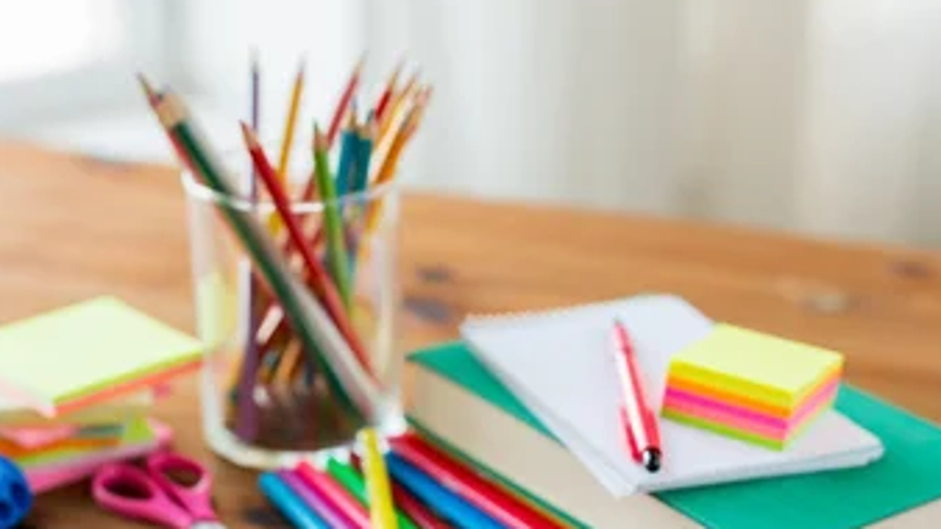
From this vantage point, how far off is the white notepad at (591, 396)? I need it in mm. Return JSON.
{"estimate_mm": 893}
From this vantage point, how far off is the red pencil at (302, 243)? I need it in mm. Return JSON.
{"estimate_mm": 915}
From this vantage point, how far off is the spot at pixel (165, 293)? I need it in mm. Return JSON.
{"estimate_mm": 1137}
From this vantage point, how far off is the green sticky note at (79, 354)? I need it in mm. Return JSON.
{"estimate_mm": 958}
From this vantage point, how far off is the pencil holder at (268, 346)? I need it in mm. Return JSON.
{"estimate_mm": 949}
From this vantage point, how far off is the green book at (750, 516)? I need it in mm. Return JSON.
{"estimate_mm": 824}
